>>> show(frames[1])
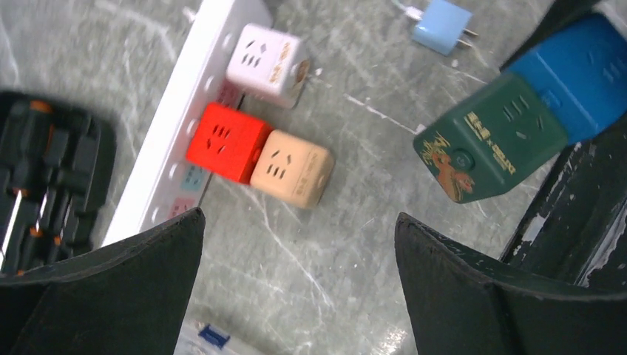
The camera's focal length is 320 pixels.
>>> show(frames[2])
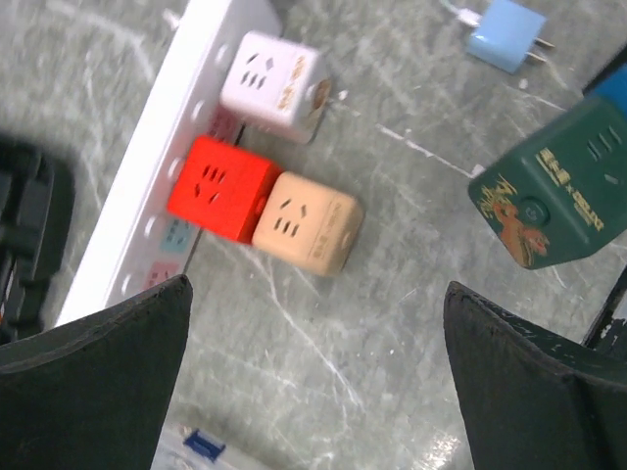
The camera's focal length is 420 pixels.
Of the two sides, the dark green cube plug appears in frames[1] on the right.
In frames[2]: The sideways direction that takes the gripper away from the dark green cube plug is left.
